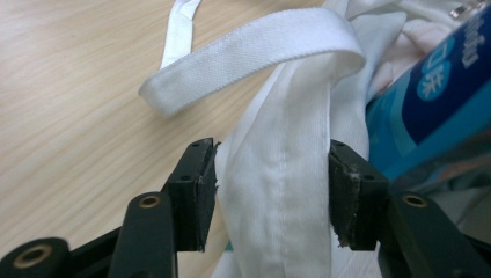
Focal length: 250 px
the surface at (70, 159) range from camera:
0.172 m
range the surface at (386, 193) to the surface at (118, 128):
0.181 m
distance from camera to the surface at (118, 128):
0.189 m
